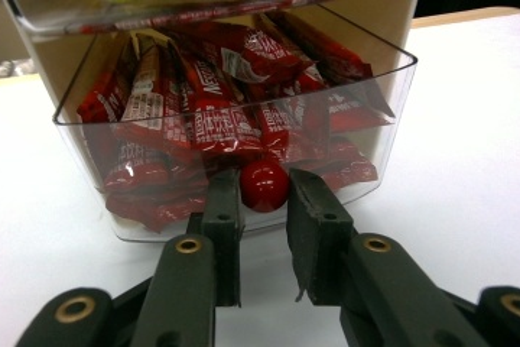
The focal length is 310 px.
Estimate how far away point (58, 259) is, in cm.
15.7
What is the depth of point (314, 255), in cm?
7.7
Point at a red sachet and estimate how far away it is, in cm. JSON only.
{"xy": [139, 171], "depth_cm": 10.8}
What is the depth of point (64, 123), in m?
0.10
